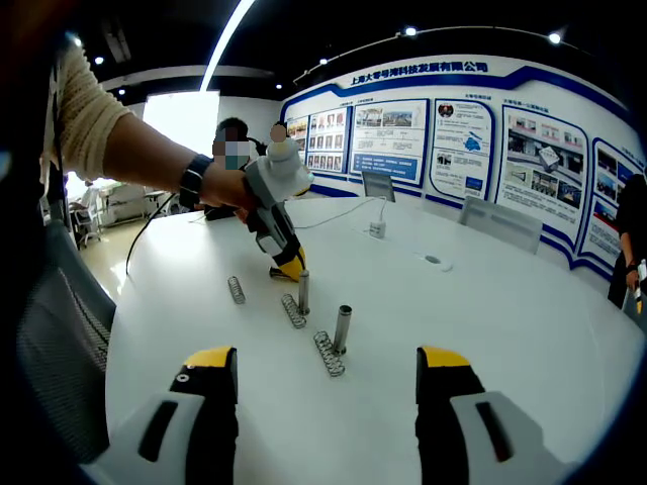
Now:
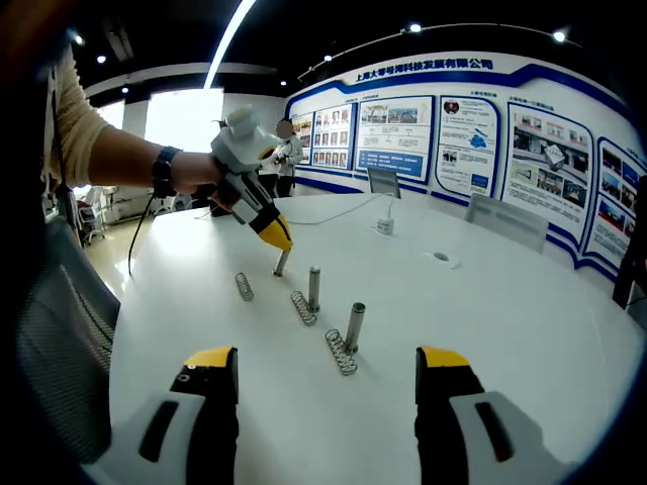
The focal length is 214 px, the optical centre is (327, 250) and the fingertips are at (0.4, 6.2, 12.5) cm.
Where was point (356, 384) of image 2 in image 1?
[344, 385]
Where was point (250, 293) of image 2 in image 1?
[241, 296]
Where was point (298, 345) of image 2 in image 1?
[289, 346]
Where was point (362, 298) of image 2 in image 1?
[349, 300]
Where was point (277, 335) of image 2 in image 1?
[269, 337]
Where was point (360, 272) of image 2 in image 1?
[350, 275]
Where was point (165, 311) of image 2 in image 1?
[161, 313]
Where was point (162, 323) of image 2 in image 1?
[158, 325]
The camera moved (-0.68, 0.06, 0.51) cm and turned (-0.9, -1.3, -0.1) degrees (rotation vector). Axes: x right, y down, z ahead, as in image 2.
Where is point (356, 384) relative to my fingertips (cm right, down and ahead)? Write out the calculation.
Same point in image 1: (344, 385)
Lens distortion: too large to triangulate
Depth ≈ 16.1 cm
Right of the camera ≈ 2.6 cm
Down from the camera ≈ 11.9 cm
From the fingertips = (right, down, depth) − fingertips = (2.6, 11.9, 16.1) − (0.4, 6.2, 12.5) = (2.2, 5.7, 3.6) cm
Is that point where the fingertips would close? no
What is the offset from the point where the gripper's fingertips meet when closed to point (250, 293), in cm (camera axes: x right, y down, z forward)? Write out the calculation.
Same point in image 1: (241, 296)
Lens distortion: small
With the camera's turn undone = (241, 296) rotated by (0.9, 1.3, 0.1) degrees = (247, 292)
Parallax in x = 247 − 250 = -3 px, too small to triangulate
Depth ≈ 25.9 cm
Right of the camera ≈ -10.0 cm
Down from the camera ≈ 5.6 cm
From the fingertips = (right, down, depth) − fingertips = (-10.0, 5.6, 25.9) − (0.4, 6.2, 12.5) = (-10.4, -0.6, 13.4) cm
Is that point where the fingertips would close? no
